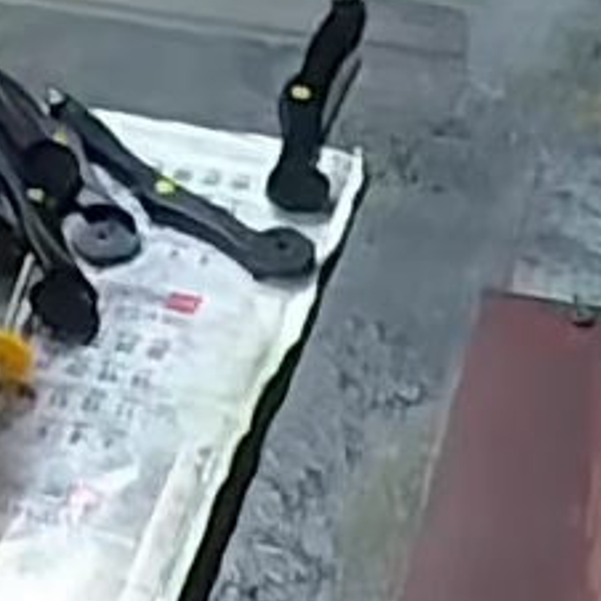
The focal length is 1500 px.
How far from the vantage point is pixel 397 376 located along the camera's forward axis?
382 millimetres

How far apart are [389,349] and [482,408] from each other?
0.029 m

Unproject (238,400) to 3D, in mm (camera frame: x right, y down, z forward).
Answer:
(-15, 25, 368)

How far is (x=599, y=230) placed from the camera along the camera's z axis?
1.386 feet

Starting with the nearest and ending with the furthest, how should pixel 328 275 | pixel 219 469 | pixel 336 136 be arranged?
pixel 219 469 → pixel 328 275 → pixel 336 136

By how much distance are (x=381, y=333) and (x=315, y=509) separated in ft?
0.194

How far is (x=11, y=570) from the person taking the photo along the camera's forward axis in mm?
335

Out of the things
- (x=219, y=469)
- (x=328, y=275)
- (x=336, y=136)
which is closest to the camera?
(x=219, y=469)

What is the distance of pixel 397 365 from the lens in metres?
0.384

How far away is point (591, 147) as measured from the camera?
0.449 meters

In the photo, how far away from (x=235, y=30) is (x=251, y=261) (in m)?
0.118

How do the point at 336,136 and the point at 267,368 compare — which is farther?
the point at 336,136

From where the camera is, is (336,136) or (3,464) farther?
(336,136)

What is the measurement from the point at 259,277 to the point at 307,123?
6.6 centimetres

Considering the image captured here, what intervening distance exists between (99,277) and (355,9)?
0.473 ft

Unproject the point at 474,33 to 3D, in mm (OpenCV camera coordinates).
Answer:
(56, -85, 490)

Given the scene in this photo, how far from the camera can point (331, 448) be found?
36.7cm

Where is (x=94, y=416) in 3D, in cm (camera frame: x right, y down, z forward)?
(-5.1, 2.9, 36.9)

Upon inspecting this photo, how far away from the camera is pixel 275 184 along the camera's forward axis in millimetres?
426

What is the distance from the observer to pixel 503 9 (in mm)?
499

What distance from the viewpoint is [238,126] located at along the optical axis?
45.1 centimetres

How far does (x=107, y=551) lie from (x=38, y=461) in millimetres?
34

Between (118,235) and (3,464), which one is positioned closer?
(3,464)
